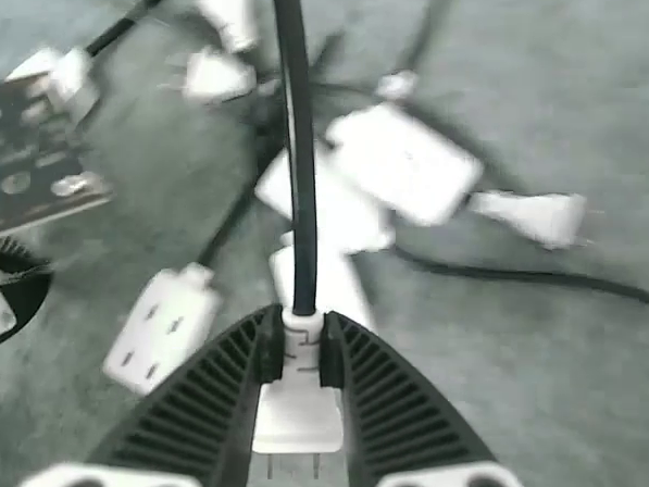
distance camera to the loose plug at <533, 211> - 210 mm
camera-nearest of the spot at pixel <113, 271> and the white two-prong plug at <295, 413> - the white two-prong plug at <295, 413>
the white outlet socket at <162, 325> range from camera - 209 mm
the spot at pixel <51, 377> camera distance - 231 mm
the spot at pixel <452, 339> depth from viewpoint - 218 mm
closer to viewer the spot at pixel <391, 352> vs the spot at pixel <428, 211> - the spot at pixel <391, 352>
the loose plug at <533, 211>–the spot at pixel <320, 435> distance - 137 mm
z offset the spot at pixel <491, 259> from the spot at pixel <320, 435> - 87 mm
